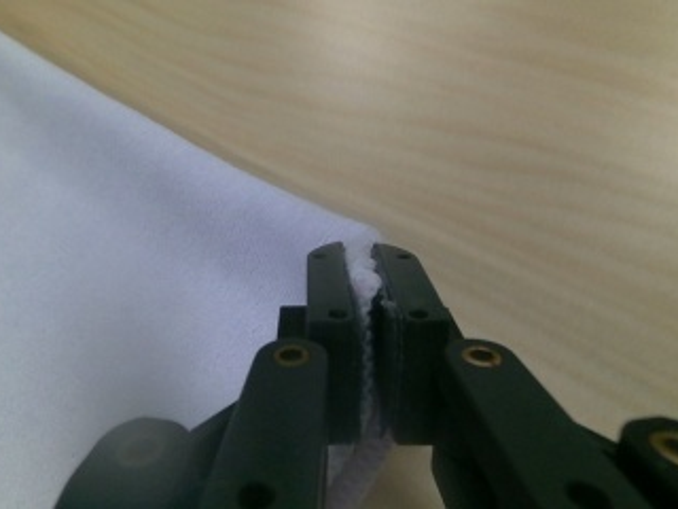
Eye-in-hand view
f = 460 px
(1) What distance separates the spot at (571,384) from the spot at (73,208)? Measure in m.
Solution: 0.184m.
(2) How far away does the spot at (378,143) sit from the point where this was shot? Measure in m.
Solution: 0.182m.
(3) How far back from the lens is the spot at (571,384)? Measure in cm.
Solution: 12.7cm.
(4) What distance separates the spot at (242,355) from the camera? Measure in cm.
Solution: 13.1cm.
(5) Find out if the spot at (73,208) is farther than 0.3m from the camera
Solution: No.
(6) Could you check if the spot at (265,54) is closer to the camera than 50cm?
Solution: Yes.
